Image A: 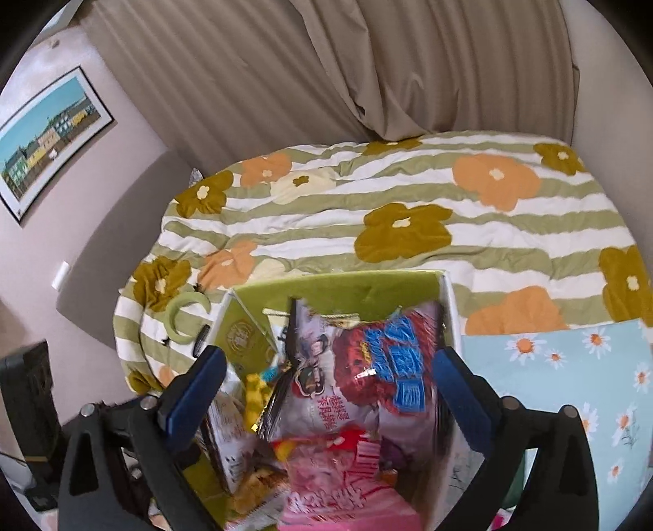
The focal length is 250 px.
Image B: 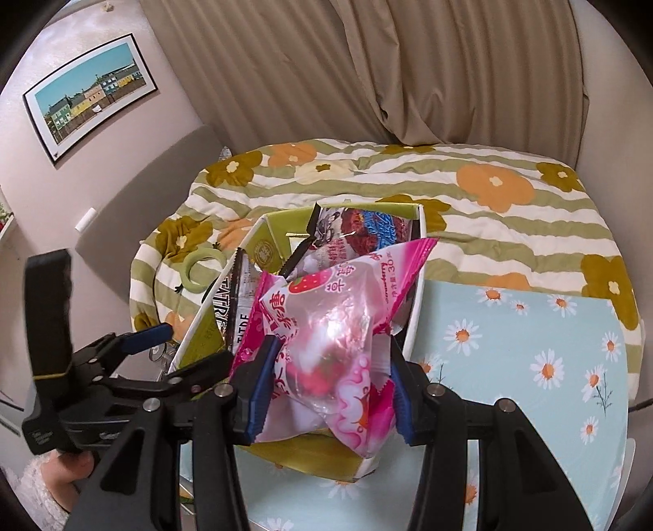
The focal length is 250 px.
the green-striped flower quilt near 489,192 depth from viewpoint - 64 cm
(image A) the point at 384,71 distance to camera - 70 cm
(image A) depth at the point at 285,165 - 98 cm
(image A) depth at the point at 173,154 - 109 cm
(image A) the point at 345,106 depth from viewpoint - 91 cm
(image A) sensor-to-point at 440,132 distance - 87 cm
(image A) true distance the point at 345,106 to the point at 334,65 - 23 cm
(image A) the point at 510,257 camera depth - 46 cm
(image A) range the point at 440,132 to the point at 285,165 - 69 cm
